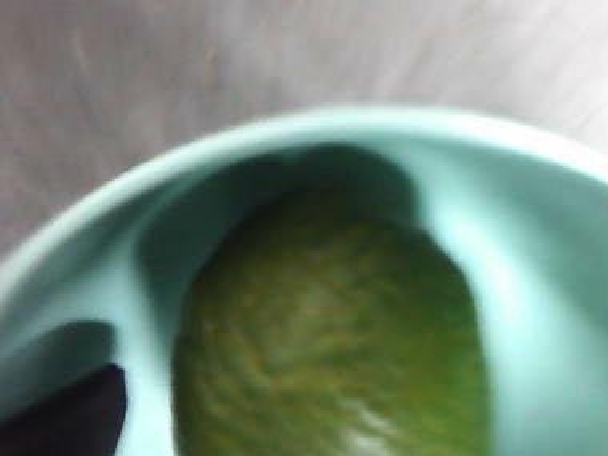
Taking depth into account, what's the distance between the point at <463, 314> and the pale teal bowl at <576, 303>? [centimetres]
3.7 cm.

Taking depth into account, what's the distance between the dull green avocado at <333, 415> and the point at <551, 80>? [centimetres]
8.7 cm.

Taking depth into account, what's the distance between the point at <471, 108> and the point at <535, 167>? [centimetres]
2.3 cm.

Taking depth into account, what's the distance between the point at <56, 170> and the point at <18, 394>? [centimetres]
4.4 cm.

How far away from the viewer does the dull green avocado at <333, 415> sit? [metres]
0.106 m.

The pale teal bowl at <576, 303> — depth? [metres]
0.141 m.

